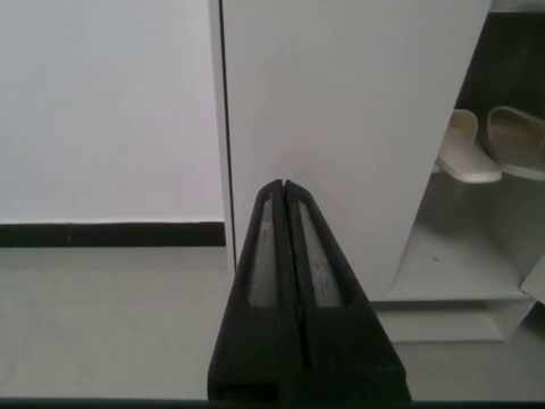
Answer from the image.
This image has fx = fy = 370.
Which of point (85, 32) and point (359, 203) is at the greater distance from the camera?
point (85, 32)
Estimate the camera's range to point (437, 208). Answer in centimeters.
86
Report the depth value at point (501, 24). Answer in centimeters.
69
Which is closer: point (279, 43), point (477, 328)?
point (279, 43)
So how far is point (279, 43) from point (461, 295), in centimeters?
57
I need the actual distance from point (501, 24) to point (477, 328), not the on-screen one. Answer in centimeters.
60
From the camera, how far is point (461, 295), in centimeters?
70
